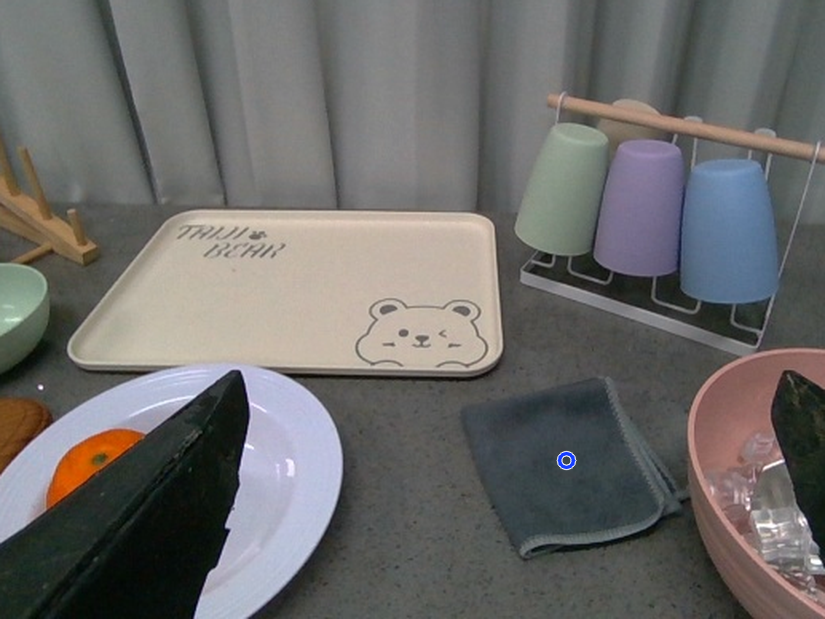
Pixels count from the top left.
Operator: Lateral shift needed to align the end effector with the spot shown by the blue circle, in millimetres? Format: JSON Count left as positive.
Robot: {"left_mm": -77}
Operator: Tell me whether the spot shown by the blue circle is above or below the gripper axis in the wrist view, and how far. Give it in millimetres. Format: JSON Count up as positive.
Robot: {"up_mm": -291}
